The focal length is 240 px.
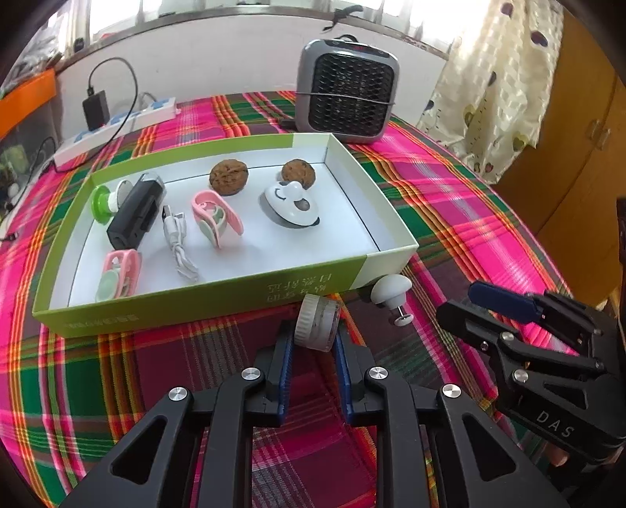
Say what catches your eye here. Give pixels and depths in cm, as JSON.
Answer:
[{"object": "white mushroom-shaped knob", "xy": [392, 290], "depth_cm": 12.9}, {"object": "plaid cloth", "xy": [450, 218], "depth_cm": 21.6}, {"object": "small round jar", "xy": [317, 326], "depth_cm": 10.7}, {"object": "green-sided box", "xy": [218, 290], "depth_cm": 10.4}]

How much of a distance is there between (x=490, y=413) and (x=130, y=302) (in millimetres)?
219

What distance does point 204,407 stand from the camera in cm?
6.3

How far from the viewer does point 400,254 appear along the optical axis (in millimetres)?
127

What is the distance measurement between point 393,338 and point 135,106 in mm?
496

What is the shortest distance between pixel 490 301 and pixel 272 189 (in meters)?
0.17

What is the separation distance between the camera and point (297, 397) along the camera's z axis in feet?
0.35

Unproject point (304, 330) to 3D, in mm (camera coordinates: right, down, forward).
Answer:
(-4, 29, 107)

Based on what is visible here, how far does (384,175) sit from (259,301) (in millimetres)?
197

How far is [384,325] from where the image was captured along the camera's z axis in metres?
0.14

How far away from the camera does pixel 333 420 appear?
10.2 cm

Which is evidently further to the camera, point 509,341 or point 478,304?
point 478,304

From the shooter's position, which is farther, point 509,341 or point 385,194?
point 385,194

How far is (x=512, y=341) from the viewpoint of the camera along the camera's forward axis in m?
0.08

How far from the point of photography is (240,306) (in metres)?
0.12

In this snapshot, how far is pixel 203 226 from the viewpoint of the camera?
15.0 cm

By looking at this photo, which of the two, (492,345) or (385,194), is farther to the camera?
(385,194)

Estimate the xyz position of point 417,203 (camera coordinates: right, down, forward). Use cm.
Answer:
(10.4, -6.3, 21.9)
